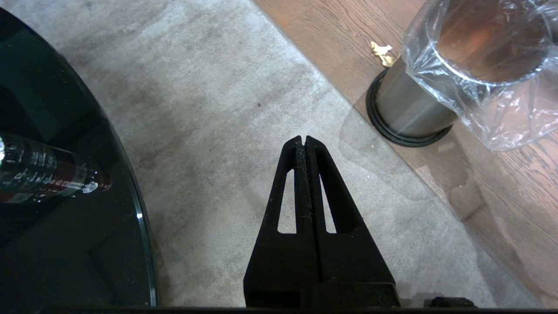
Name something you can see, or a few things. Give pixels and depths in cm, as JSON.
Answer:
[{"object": "rug", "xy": [226, 114], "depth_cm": 77.5}]

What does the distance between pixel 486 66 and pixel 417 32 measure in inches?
8.59

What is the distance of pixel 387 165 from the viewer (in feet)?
2.395

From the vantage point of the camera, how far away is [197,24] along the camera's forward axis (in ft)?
2.772

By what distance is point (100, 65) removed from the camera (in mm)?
825

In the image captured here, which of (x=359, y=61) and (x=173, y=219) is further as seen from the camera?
(x=359, y=61)

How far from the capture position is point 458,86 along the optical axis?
1.471ft

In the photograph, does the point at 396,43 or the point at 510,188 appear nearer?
the point at 510,188

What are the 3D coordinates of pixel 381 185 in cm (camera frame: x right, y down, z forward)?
(26.2, 5.6, 71.9)

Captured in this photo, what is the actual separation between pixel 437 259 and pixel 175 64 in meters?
0.859

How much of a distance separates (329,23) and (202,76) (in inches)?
15.97

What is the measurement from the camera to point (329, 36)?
82.9 cm

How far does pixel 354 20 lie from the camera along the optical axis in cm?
84.2

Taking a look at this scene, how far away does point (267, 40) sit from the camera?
828 mm

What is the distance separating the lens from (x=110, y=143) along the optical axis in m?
0.297

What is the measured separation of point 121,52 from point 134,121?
0.737ft

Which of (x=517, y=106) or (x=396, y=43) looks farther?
(x=396, y=43)

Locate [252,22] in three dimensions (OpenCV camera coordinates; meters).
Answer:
(-0.076, -0.421, 0.843)
